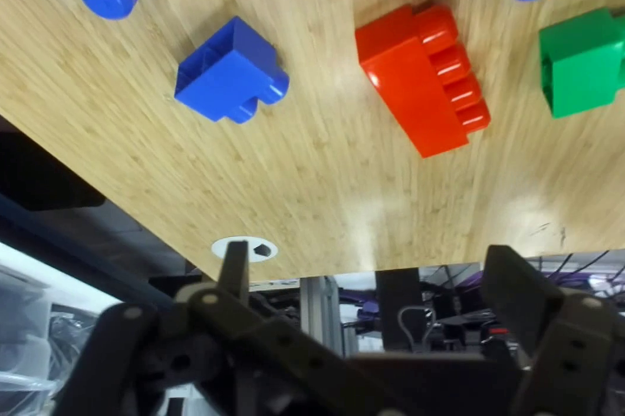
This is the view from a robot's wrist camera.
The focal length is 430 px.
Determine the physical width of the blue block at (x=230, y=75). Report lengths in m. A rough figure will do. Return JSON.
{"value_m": 0.07}
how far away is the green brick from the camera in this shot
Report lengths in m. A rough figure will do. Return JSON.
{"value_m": 0.26}
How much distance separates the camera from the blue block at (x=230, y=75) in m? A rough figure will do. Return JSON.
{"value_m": 0.28}
